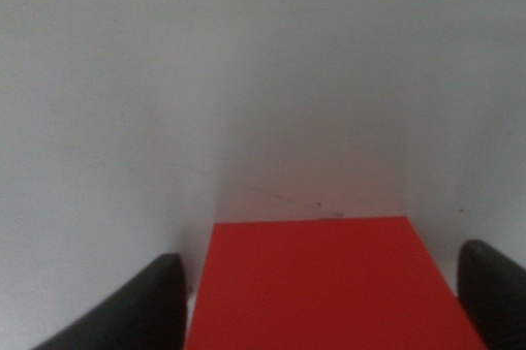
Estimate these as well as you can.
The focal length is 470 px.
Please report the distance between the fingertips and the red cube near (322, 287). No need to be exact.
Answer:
3 cm.
